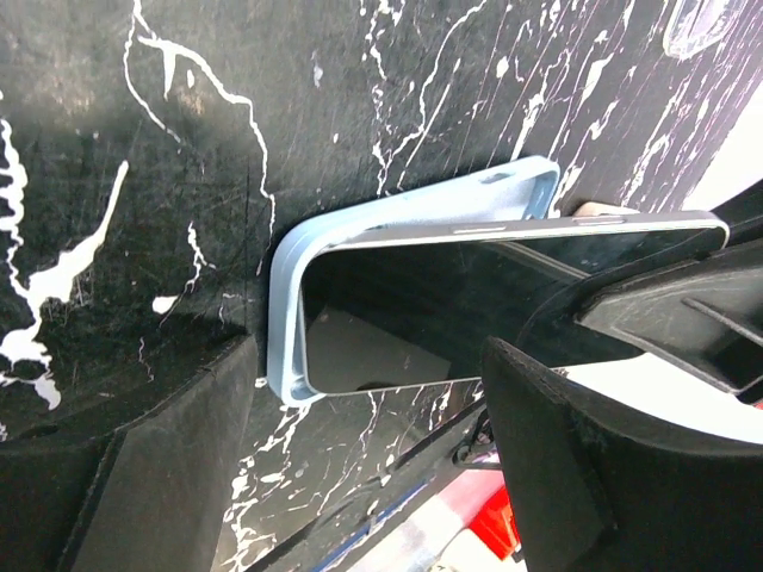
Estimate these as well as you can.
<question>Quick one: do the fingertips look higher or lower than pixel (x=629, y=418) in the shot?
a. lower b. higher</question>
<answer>b.</answer>
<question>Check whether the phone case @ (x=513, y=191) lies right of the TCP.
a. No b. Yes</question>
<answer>b.</answer>
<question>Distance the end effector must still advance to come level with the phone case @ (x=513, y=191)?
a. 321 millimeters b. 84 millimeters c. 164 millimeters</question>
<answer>b.</answer>
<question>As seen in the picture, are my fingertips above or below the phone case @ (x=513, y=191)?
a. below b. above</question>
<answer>a.</answer>
